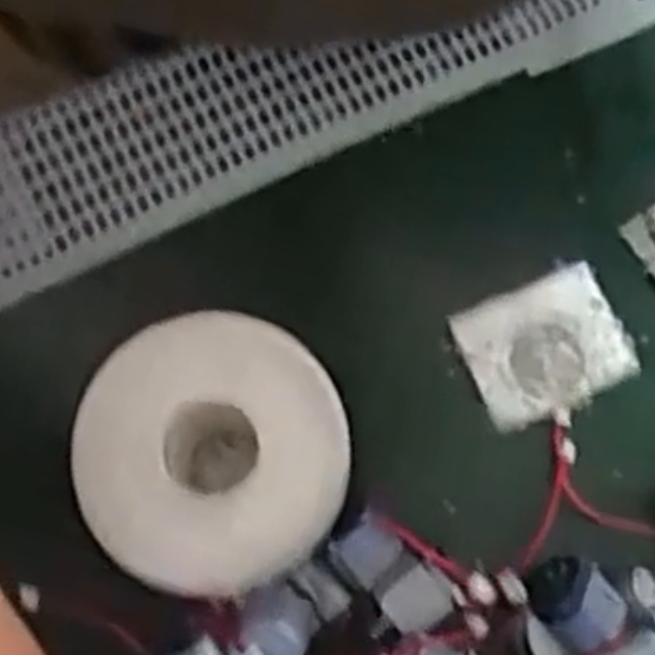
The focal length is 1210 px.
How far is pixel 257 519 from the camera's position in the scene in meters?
0.288

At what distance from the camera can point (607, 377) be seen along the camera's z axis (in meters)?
0.356

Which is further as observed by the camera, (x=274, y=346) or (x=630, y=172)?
(x=630, y=172)

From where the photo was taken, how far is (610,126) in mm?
375

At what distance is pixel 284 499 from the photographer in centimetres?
28.9

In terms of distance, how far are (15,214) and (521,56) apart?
0.533ft

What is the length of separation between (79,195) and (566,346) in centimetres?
15.2

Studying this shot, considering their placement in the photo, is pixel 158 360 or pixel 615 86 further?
pixel 615 86

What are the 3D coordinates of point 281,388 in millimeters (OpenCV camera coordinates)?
(-11, 15, 293)

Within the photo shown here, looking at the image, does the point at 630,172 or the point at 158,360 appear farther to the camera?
the point at 630,172

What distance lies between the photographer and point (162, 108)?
36.9cm

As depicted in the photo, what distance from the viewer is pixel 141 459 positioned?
0.290 meters

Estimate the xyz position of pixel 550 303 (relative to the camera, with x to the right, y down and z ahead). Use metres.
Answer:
(0.067, -0.007, 0.362)

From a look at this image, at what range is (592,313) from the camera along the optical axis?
0.360 m

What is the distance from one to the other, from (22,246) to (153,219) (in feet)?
0.128

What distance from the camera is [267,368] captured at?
29.3cm

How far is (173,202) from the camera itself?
0.366 m

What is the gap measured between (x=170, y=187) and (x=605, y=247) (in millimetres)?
134

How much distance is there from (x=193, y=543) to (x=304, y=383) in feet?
0.148

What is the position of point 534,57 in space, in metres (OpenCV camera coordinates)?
(0.065, -0.085, 0.375)

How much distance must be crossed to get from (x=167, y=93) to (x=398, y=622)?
17.0 centimetres
